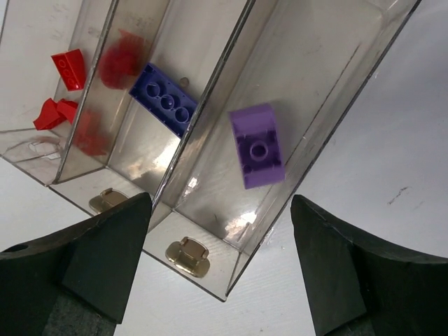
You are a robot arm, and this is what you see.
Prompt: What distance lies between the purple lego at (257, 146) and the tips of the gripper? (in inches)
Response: The Euclidean distance from the gripper fingertips to the purple lego at (257, 146) is 2.6 inches.

